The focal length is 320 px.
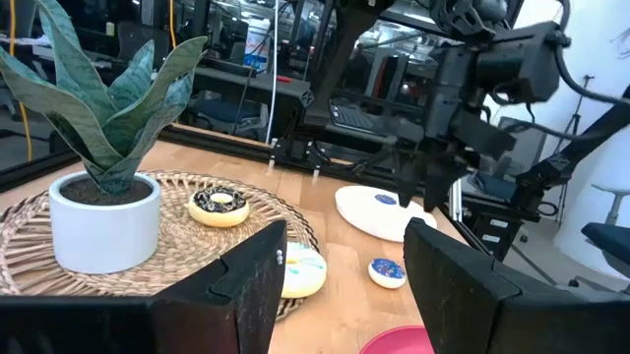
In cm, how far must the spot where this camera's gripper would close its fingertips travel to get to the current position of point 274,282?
3.5

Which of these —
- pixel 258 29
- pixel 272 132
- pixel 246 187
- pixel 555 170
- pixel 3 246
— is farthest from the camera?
pixel 258 29

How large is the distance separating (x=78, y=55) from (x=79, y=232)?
0.16 metres

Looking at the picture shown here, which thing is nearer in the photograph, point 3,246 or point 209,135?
point 3,246

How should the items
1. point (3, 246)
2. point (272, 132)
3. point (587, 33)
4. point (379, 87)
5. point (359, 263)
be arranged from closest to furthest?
1. point (3, 246)
2. point (359, 263)
3. point (272, 132)
4. point (379, 87)
5. point (587, 33)

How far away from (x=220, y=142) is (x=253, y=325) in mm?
778

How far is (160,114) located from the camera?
27.9cm

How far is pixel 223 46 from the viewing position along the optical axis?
1.43 metres

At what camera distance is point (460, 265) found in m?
0.07

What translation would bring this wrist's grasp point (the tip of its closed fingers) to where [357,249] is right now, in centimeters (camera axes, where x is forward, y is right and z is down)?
(37.4, 5.1, 8.6)

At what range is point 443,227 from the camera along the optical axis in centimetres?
64.1

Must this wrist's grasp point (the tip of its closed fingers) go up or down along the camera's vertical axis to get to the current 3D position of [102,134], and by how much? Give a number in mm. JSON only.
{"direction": "up", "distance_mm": 58}

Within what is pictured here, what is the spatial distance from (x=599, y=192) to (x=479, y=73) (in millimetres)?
2909

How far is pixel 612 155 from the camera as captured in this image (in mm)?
2389

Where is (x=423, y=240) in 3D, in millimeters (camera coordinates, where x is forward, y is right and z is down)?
(89, 30, 17)

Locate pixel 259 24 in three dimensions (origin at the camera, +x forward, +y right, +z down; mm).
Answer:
(1400, -258, -692)

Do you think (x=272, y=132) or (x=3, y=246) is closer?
(x=3, y=246)

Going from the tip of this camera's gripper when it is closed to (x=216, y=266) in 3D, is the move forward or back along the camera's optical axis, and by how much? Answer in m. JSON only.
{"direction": "back", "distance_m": 0.040}

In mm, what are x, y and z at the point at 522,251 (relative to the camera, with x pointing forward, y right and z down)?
(2663, 1725, 598)

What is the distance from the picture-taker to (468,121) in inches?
14.37

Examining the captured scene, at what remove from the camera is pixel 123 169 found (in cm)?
30.8

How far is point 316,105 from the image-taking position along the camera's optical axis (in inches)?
27.12

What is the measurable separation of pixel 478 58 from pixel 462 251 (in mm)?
345

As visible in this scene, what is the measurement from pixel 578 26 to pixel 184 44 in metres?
3.44

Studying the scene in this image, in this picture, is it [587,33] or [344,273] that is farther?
[587,33]

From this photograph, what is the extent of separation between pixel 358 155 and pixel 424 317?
89.2 cm

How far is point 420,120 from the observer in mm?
411
